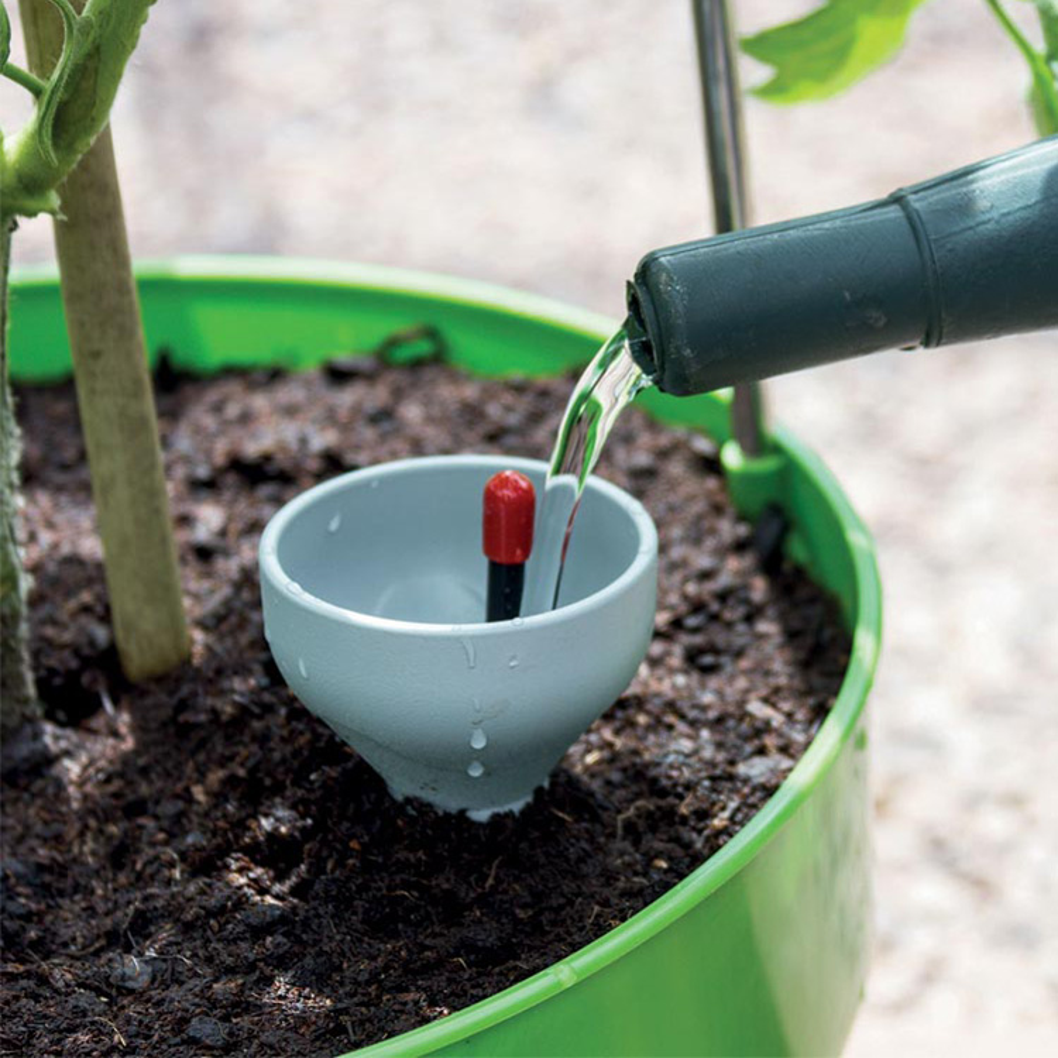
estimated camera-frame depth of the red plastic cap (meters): 0.574
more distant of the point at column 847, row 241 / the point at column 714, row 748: point at column 714, row 748
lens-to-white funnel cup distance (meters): 0.528
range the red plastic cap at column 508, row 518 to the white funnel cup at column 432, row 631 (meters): 0.054
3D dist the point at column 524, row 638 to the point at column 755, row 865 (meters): 0.067
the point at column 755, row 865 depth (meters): 0.521
